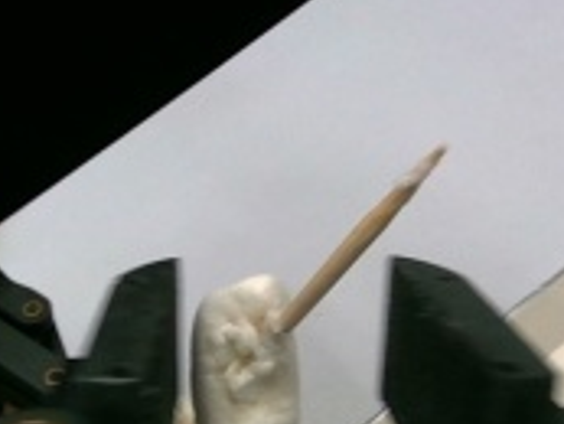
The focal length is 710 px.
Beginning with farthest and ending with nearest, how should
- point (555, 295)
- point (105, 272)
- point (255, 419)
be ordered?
point (105, 272), point (555, 295), point (255, 419)

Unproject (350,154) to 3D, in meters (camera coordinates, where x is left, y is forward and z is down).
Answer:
(-0.032, 0.347, -0.027)

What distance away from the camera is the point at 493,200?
278 mm

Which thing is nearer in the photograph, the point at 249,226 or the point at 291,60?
the point at 249,226

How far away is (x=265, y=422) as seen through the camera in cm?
8.5

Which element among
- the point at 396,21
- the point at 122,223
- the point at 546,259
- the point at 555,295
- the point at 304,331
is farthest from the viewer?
the point at 396,21

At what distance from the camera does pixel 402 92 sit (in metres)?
0.37

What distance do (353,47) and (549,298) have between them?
0.25 m

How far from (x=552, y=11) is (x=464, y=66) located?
48 millimetres

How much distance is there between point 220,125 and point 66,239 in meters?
0.12

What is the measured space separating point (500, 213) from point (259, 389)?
20.5 centimetres

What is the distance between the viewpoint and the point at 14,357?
0.17 meters

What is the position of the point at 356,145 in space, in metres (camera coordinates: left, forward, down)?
(-0.035, 0.351, -0.032)

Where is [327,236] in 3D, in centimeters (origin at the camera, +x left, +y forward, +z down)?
(-1.9, 30.9, 1.1)

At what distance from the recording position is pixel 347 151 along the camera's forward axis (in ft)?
1.15

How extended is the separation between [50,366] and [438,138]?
0.21 m

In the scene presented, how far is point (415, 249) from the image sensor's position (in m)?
0.28

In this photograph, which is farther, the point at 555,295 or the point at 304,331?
the point at 304,331

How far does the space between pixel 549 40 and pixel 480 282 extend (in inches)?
5.75

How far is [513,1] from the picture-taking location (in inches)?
15.06

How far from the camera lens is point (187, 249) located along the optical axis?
1.152 feet

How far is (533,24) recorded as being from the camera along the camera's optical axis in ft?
1.18

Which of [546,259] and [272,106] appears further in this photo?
[272,106]
